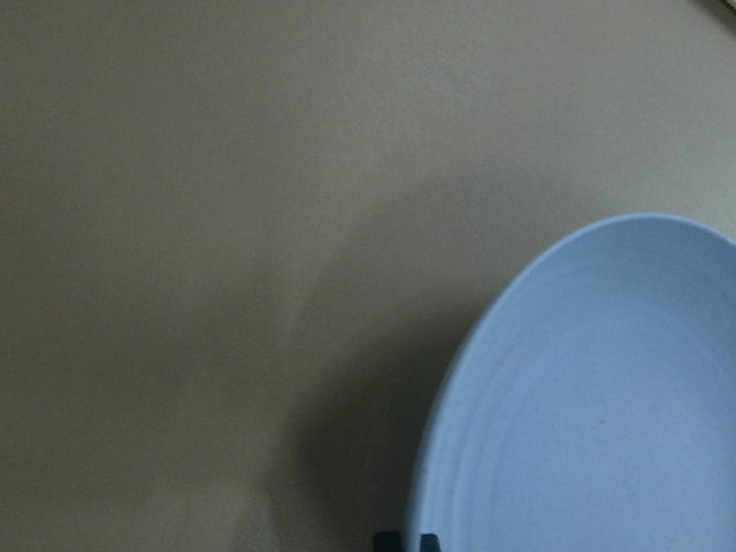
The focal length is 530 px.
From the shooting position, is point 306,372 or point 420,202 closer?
point 306,372

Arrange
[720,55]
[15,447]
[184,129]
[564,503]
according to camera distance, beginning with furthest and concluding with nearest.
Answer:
1. [720,55]
2. [564,503]
3. [184,129]
4. [15,447]

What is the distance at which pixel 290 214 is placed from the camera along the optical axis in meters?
0.189

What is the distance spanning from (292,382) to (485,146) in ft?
0.419

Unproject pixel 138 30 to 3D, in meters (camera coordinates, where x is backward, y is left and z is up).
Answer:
(-0.172, 0.074, 0.080)

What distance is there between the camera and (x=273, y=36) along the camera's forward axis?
0.192 meters

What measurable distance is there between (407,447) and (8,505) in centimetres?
12.6

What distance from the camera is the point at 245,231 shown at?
0.181 metres

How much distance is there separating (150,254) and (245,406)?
0.189 ft

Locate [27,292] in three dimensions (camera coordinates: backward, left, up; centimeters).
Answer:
(-15.3, 9.8, -0.4)

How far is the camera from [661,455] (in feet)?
0.728

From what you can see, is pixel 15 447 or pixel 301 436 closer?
pixel 15 447

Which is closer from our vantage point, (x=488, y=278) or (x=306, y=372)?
(x=306, y=372)

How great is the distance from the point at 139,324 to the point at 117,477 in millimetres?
45

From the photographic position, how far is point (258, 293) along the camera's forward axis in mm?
181

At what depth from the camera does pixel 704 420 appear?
0.761ft

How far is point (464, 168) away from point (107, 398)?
15.7cm

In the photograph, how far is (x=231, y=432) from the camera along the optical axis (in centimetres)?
17.3

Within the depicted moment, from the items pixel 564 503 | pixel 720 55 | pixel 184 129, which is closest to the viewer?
pixel 184 129

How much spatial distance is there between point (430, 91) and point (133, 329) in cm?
14.5

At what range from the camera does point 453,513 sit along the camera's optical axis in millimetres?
178

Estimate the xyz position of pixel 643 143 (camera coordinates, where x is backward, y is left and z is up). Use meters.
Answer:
(-0.273, -0.140, 0.070)

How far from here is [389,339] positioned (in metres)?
0.201
